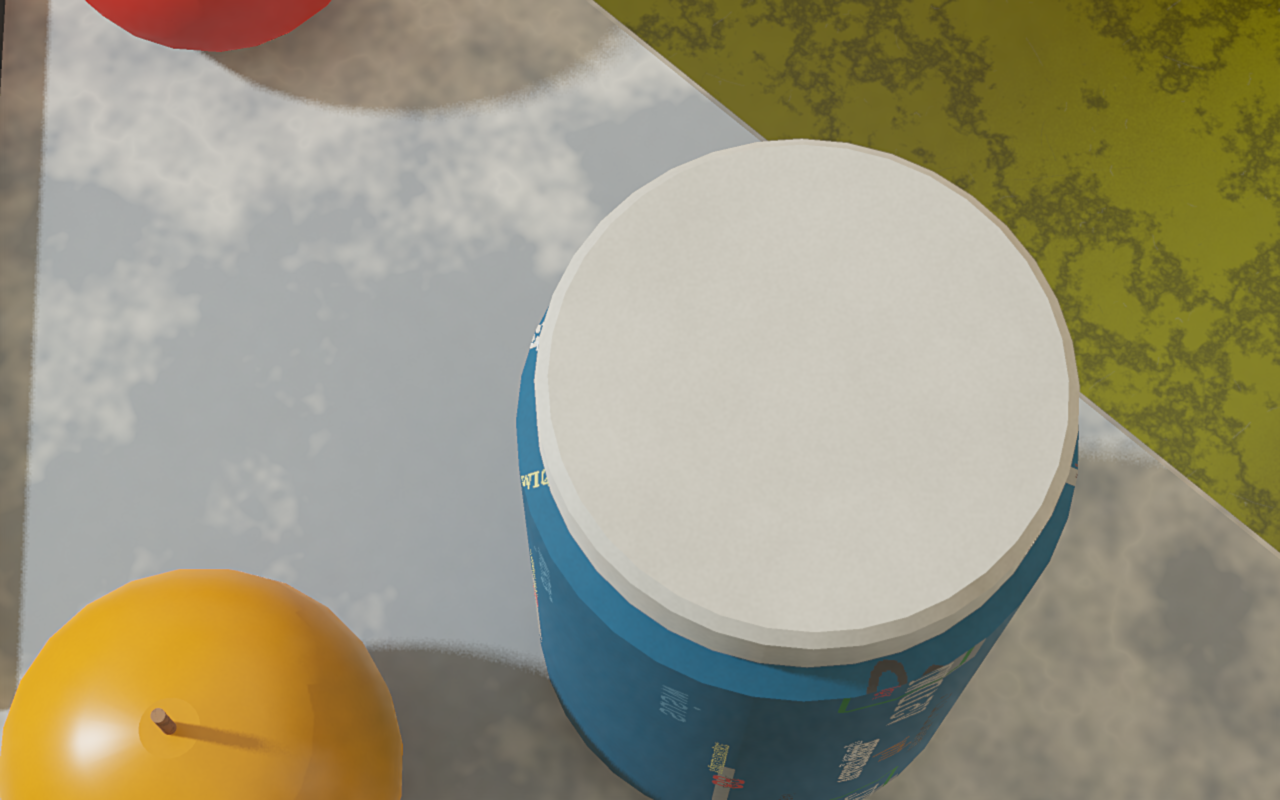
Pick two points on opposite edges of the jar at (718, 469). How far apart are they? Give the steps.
Real size ≈ 8.5 cm
Edges: (519, 469), (1077, 469)
Apparent size = 1077 - 519 = 558 px
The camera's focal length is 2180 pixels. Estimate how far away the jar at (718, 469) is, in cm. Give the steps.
Distance from the camera = focal length × real size / apparent size = 2180 × 8.5 / 558 = 33.2 cm
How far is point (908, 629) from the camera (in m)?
0.31
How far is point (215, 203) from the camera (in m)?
0.49
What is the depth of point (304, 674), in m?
0.39
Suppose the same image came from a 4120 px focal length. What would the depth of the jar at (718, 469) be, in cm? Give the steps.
Distance from the camera = focal length × real size / apparent size = 4120 × 8.5 / 558 = 62.8 cm
